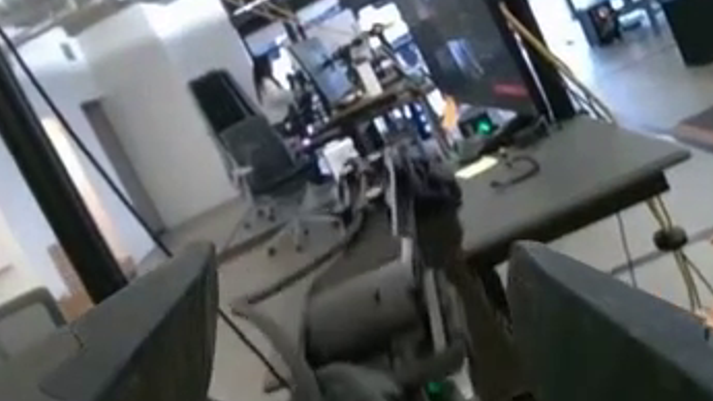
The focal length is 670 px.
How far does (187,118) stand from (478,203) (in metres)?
5.058

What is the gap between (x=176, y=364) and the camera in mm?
82

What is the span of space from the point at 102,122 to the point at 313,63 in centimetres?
233.2

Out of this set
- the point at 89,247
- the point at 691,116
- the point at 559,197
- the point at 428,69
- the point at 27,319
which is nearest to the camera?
the point at 89,247

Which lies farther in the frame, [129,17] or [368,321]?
[129,17]

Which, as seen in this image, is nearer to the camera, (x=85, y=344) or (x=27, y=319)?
(x=85, y=344)

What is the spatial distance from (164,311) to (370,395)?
0.644ft

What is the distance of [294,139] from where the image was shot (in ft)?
18.619

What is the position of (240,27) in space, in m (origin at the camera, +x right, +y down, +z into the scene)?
(-1.039, -1.543, 5.841)

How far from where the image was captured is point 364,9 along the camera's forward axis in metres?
5.821

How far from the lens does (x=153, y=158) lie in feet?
19.533

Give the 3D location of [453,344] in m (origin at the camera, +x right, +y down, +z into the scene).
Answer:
(0.044, 0.066, 0.321)

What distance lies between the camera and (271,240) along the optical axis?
18.783ft

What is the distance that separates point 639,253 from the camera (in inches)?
118.79

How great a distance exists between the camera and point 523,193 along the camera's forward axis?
47.49 inches

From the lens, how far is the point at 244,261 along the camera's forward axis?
18.296 feet

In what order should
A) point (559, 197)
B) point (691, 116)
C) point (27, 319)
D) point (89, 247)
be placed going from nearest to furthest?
point (89, 247)
point (559, 197)
point (27, 319)
point (691, 116)

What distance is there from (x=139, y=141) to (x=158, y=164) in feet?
0.864

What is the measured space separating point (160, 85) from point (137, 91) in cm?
21.0

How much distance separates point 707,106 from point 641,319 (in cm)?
494.3

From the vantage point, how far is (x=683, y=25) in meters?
5.422

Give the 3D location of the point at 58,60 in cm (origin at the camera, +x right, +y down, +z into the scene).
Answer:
(-255.1, -119.4, 549.9)

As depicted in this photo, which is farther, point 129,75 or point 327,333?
point 129,75
